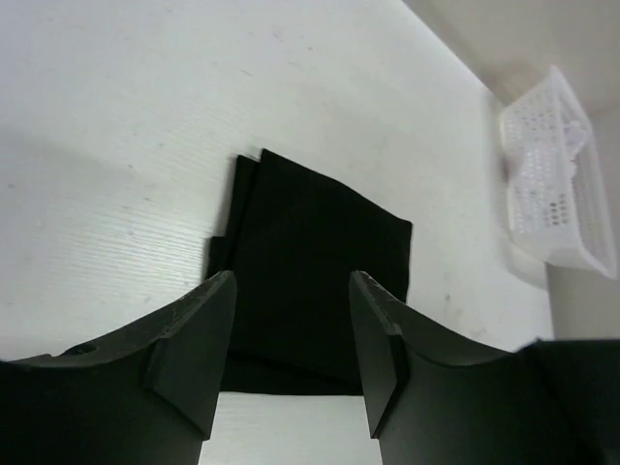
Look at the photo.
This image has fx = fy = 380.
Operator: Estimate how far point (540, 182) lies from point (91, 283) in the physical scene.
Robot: about 67.0 centimeters
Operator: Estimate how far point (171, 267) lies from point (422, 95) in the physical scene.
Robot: about 43.9 centimeters
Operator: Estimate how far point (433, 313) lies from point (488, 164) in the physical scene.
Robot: about 33.0 centimeters
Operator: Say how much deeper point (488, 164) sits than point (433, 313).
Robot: about 18.9 centimeters
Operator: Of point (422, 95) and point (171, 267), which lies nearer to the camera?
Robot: point (171, 267)
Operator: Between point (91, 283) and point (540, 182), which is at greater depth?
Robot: point (540, 182)
